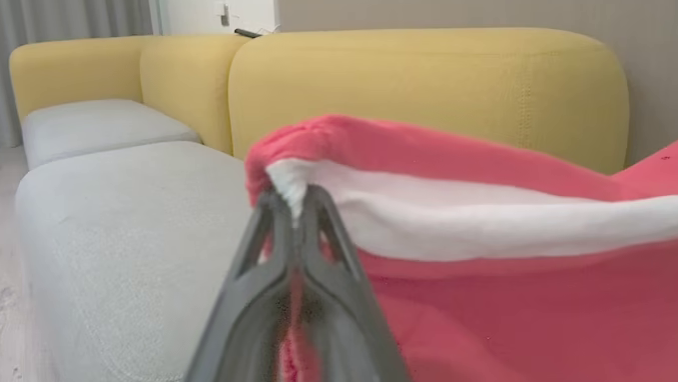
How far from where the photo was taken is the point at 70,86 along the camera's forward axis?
2.407 meters

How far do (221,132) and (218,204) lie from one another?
2.639 feet

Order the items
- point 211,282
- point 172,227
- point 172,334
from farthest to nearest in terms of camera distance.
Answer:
point 172,227 → point 211,282 → point 172,334

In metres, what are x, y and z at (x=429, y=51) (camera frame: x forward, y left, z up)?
(0.885, -0.163, 0.252)

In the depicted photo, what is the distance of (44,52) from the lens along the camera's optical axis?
92.18 inches

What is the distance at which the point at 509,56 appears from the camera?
30.09 inches

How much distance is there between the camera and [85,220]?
91.0 centimetres

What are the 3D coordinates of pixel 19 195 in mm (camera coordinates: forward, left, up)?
(1216, 847, -14)

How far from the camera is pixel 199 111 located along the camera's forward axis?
1787 mm

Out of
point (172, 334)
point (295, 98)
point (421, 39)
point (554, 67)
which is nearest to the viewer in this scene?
point (172, 334)

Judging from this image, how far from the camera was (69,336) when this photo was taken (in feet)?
2.228

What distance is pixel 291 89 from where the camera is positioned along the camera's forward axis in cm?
123.9

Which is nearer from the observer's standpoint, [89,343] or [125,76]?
[89,343]

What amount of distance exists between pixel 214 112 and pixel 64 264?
97.5cm

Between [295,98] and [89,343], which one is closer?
[89,343]

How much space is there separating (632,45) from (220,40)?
1294 millimetres

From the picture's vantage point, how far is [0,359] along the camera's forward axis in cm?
104.2

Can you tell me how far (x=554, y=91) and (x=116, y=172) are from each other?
965mm

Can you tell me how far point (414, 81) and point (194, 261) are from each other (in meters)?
0.495

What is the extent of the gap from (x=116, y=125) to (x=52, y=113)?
0.508 m

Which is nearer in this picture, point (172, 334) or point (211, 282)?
point (172, 334)

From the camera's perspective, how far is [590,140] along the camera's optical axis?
80.7cm

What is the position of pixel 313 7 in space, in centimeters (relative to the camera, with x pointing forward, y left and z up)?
(164.2, 8.8, 63.1)
